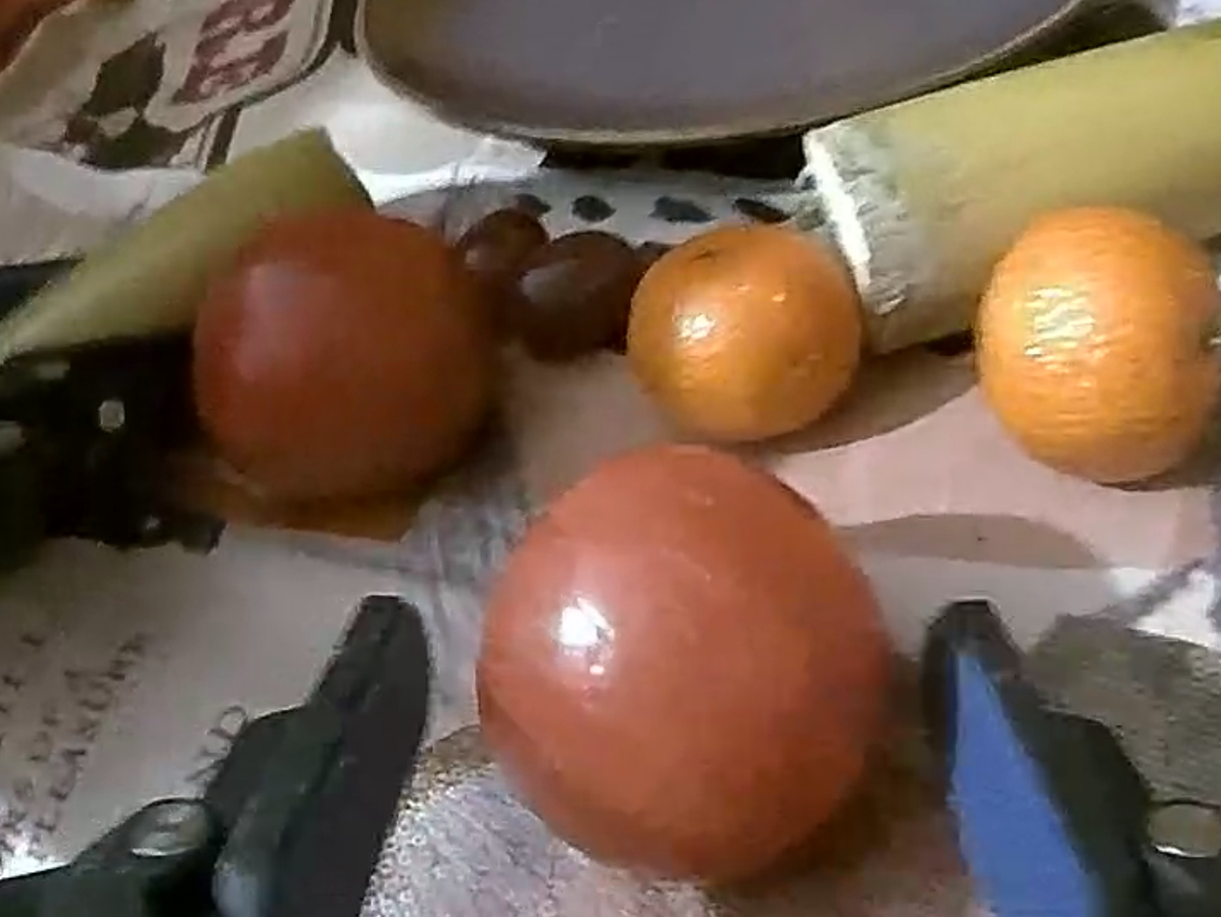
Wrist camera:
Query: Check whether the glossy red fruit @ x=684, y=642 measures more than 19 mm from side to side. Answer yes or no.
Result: yes
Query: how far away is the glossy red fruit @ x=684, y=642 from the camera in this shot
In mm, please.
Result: 90 mm
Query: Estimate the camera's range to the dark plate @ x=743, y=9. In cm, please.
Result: 24.7 cm
